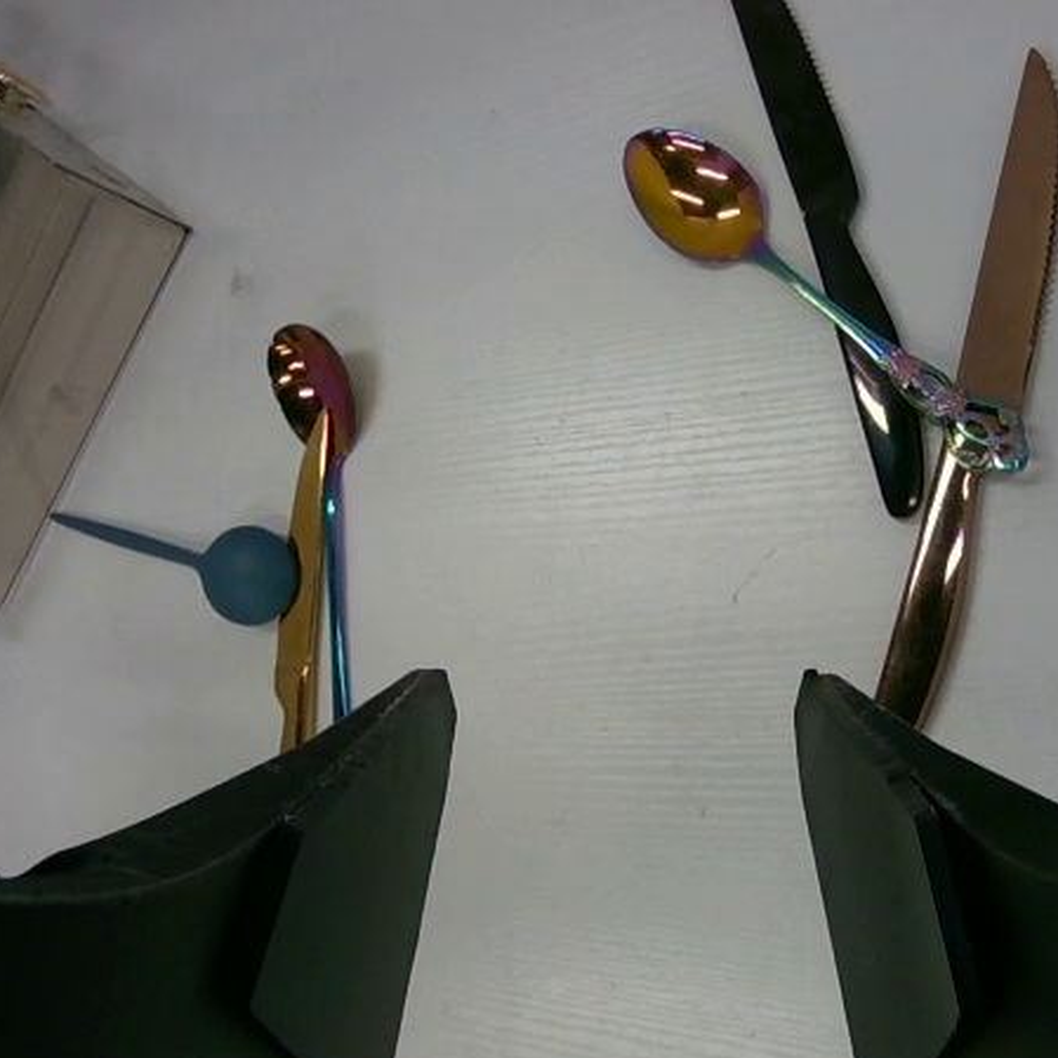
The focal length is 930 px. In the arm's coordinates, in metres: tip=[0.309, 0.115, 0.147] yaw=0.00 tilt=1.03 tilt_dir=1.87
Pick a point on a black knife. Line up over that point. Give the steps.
Black knife: at (828, 213)
Spot straight below the gripper: (838, 677)
Offset right in the picture ≈ 0.002 m
Offset up in the picture ≈ 0.143 m
Picture right, in the arm's axes = (cos(yaw), sin(yaw)) = (cos(0.00), sin(0.00)) = (1.000, 0.000)
Picture up, in the arm's axes = (-sin(yaw), cos(yaw)) = (0.000, 1.000)
Move = offset right × picture right + offset up × picture up = 0.002 × (1.000, 0.000) + 0.143 × (0.000, 1.000) = (0.002, 0.143) m
Target = tip + move = (0.309, 0.115) + (0.002, 0.143) = (0.311, 0.258) m
Length of the move = √(0.002² + 0.143²) = 0.143 m
Lined up to begin with (within 0.02 m)? 0.143 ≥ 0.02, so no
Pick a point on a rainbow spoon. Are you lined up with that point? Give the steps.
Rainbow spoon: at (698, 196)
Spot straight below the gripper: (838, 677)
Offset right in the picture ≈ -0.036 m
Offset up in the picture ≈ 0.152 m
Picture right, in the arm's axes = (cos(yaw), sin(yaw)) = (cos(0.00), sin(0.00)) = (1.000, 0.000)
Picture up, in the arm's axes = (-sin(yaw), cos(yaw)) = (0.000, 1.000)
Move = offset right × picture right + offset up × picture up = -0.036 × (1.000, 0.000) + 0.152 × (0.000, 1.000) = (-0.036, 0.152) m
Target = tip + move = (0.309, 0.115) + (-0.036, 0.152) = (0.273, 0.267) m
Length of the move = √((-0.036)² + 0.152²) = 0.156 m
Lined up (within 0.02 m)? 0.156 ≥ 0.02, so no
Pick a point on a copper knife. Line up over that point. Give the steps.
Copper knife: at (1007, 295)
Spot straight below the gripper: (838, 677)
Offset right in the picture ≈ 0.052 m
Offset up in the picture ≈ 0.108 m
Picture right, in the arm's axes = (cos(yaw), sin(yaw)) = (cos(0.00), sin(0.00)) = (1.000, 0.000)
Picture up, in the arm's axes = (-sin(yaw), cos(yaw)) = (0.000, 1.000)
Move = offset right × picture right + offset up × picture up = 0.052 × (1.000, 0.000) + 0.108 × (0.000, 1.000) = (0.052, 0.108) m
Target = tip + move = (0.309, 0.115) + (0.052, 0.108) = (0.361, 0.223) m
Length of the move = √(0.052² + 0.108²) = 0.120 m
Lined up to begin with (within 0.02 m)? 0.120 ≥ 0.02, so no
